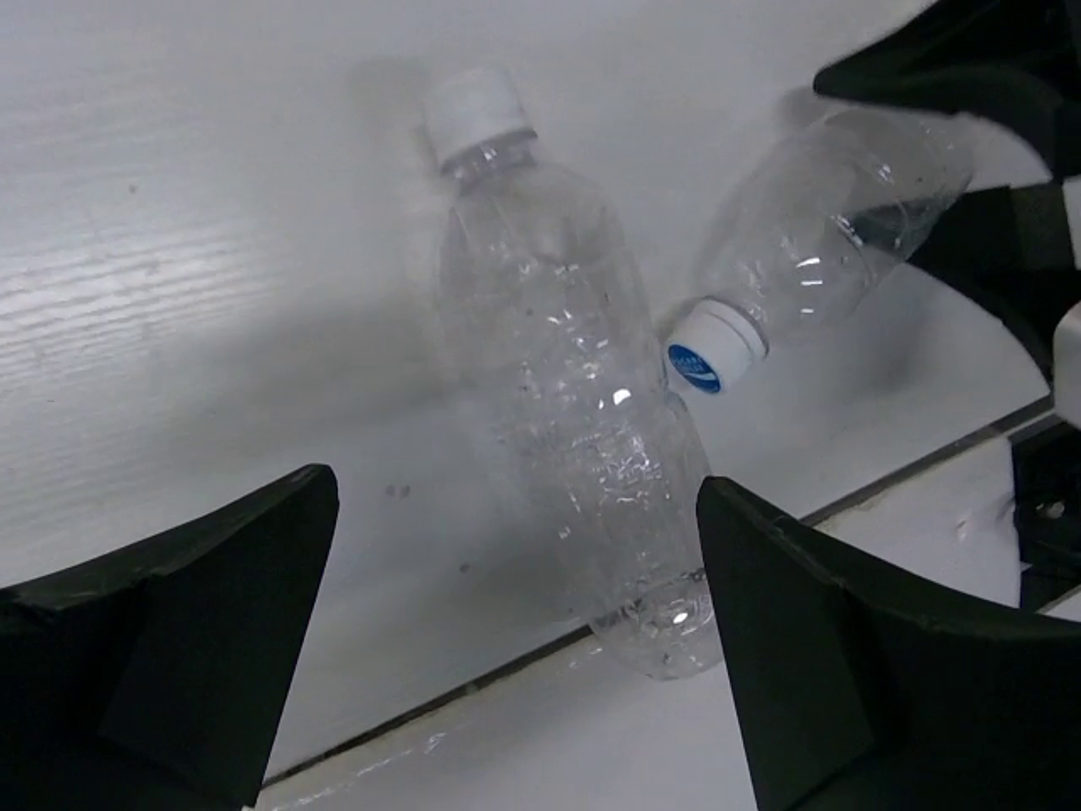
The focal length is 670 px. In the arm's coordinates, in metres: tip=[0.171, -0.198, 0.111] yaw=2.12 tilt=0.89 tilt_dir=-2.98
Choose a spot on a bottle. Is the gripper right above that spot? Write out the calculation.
Bottle: at (850, 195)
Where the gripper would land: (411, 438)
Offset right in the image: about 0.161 m
Offset up in the image: about 0.093 m
Image right, in the arm's axes = (cos(yaw), sin(yaw)) = (cos(2.12), sin(2.12)) = (-0.522, 0.853)
Image up, in the arm's axes = (-sin(yaw), cos(yaw)) = (-0.853, -0.522)
Move = offset right * image right + offset up * image up = 0.161 * (-0.522, 0.853) + 0.093 * (-0.853, -0.522) = (-0.163, 0.089) m
New position = tip + move = (0.171, -0.198) + (-0.163, 0.089) = (0.008, -0.109) m
Distance to move = sqrt((-0.163)^2 + 0.089^2) = 0.186 m
Lined up (within 0.02 m)? 0.186 >= 0.02, so no
